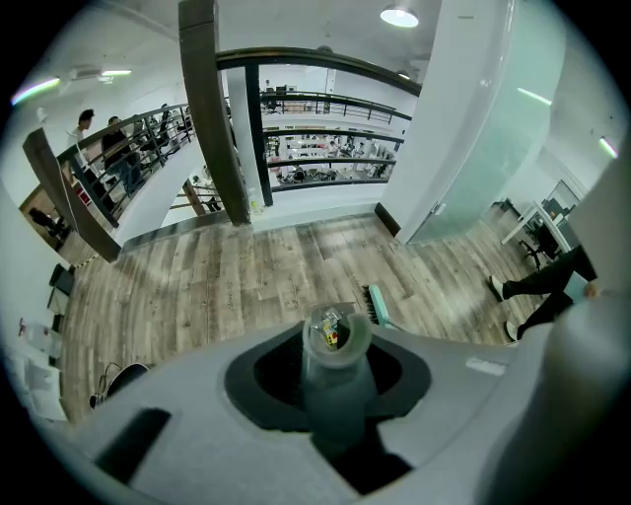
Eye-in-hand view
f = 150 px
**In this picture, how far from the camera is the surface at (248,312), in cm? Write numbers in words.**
seventy-two centimetres

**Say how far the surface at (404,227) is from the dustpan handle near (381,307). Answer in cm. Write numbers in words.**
seventy-three centimetres

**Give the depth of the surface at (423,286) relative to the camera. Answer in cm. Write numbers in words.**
eighty-nine centimetres

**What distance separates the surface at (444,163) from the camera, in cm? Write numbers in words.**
sixty-one centimetres

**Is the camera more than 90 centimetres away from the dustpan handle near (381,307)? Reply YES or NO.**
NO

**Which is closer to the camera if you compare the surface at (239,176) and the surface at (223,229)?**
the surface at (239,176)

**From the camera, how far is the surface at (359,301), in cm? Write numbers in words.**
eighty-one centimetres

